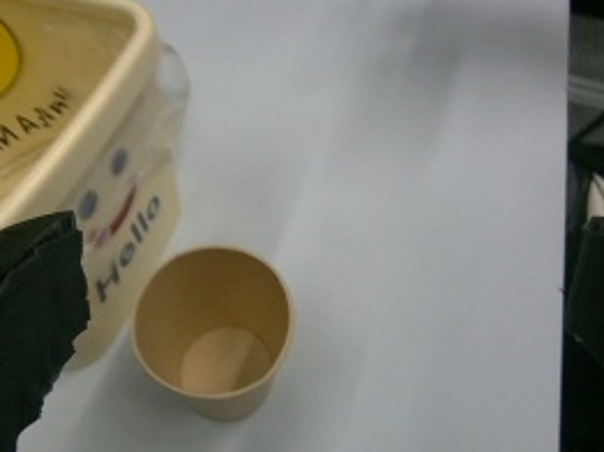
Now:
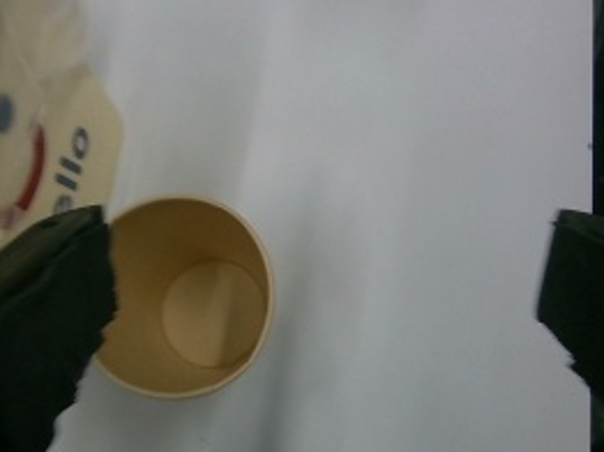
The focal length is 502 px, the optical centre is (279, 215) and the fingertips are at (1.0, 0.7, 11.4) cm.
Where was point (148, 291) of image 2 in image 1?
[177, 337]
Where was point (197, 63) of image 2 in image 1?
[249, 177]
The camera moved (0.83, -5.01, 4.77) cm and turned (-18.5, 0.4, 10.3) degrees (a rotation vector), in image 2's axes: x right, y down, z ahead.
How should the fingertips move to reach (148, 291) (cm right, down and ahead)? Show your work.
Match in image 1: (177, 337)
Lens distortion: small
Without the rotation = (177, 337) rotated by (18.5, -0.4, -10.3) degrees = (185, 189)
Disparity in y = 189 − 291 = -102 px
Pixels from centre = 189 − 215 = -26 px
Depth = (focal length × move down − pixels from centre × move ahead) / disparity = (502 × (-5.01) − (-26) × 4.77) / (-102) = (-2515.02 − (-124.02)) / (-102) = -2391 / (-102) = 23.4 cm
Right of the camera = (x − centre x) × depth / focal length = (148 − 279) × 23.4 / 502 = -6.1 cm
Down from the camera = (y − centre y) × depth / focal length = (291 − 215) × 23.4 / 502 = 3.5 cm
Offset = (right, down, depth) − fingertips = (-6.1, 3.5, 23.4) − (1.0, 0.7, 11.4) = (-7.1, 2.8, 12.0) cm
Between the fingers? no
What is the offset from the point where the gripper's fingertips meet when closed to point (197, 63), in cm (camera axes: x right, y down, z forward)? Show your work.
Match in image 1: (249, 177)
Lens distortion: small
Without the rotation = (249, 177) rotated by (18.5, -0.4, -10.3) degrees = (221, 12)
Disparity in y = 12 − 63 = -51 px
Pixels from centre = 12 − 215 = -203 px
Depth = (focal length × move down − pixels from centre × move ahead) / disparity = (502 × (-5.01) − (-203) × 4.77) / (-51) = (-2515.02 − (-968.31)) / (-51) = -1546.71 / (-51) = 30.3 cm
Right of the camera = (x − centre x) × depth / focal length = (197 − 279) × 30.3 / 502 = -4.9 cm
Down from the camera = (y − centre y) × depth / focal length = (63 − 215) × 30.3 / 502 = -9.2 cm
Offset = (right, down, depth) − fingertips = (-4.9, -9.2, 30.3) − (1.0, 0.7, 11.4) = (-5.9, -9.9, 18.9) cm
Between the fingers? no
